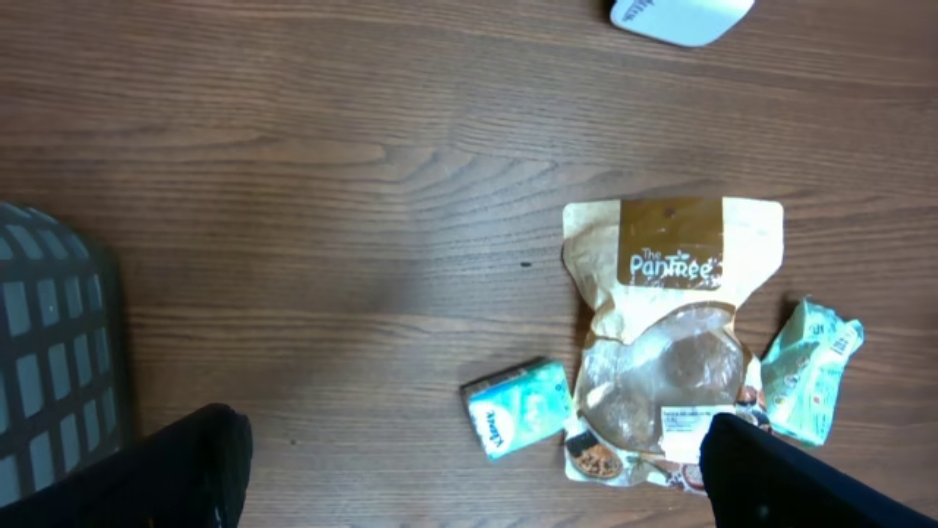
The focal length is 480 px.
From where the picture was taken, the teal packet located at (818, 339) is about 396 millimeters away.
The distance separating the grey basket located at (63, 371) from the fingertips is 248 millimeters.
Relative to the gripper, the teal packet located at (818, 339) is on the right.
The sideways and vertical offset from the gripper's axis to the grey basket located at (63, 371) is 204 millimeters to the left and 79 millimeters down.
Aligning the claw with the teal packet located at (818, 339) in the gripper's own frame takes 291 millimeters to the right and 158 millimeters down.
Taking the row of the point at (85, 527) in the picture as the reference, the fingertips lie above it.
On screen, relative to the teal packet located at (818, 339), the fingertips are lower.
